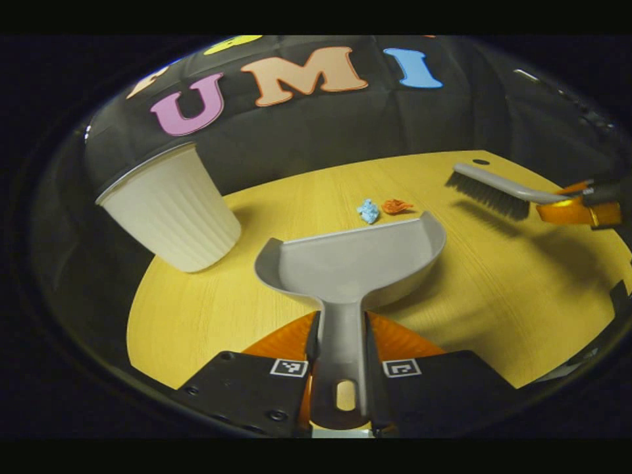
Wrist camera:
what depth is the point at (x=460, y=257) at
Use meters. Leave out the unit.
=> 0.231
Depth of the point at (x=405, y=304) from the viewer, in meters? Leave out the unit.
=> 0.205
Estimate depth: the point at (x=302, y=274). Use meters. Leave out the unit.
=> 0.238
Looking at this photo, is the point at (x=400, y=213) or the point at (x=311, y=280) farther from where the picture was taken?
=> point at (x=400, y=213)
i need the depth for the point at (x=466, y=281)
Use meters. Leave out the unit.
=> 0.199
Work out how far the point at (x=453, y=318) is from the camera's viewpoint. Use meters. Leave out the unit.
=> 0.169
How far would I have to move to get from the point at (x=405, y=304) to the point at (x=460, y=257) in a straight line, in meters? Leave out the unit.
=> 0.112
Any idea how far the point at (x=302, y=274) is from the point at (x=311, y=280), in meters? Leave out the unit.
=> 0.016
